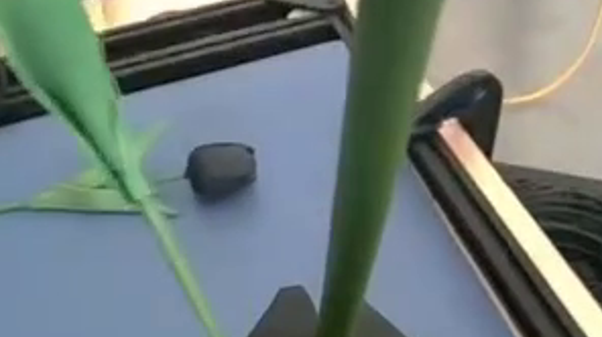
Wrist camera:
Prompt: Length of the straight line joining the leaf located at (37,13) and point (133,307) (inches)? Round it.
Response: 10 inches

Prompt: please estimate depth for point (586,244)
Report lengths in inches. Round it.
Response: 27 inches

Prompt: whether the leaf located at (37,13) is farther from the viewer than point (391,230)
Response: Nope

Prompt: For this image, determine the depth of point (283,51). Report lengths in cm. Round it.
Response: 54 centimeters

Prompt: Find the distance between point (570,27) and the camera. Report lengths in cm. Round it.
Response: 201 centimeters

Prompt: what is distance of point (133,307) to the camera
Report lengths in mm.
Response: 368 millimeters

